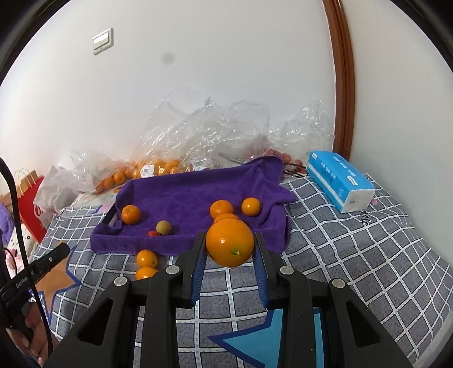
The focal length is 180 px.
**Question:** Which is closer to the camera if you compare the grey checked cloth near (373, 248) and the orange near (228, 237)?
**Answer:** orange

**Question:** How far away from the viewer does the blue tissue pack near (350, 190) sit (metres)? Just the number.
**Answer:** 0.244

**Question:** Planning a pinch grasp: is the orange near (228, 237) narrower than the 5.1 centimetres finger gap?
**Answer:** Yep

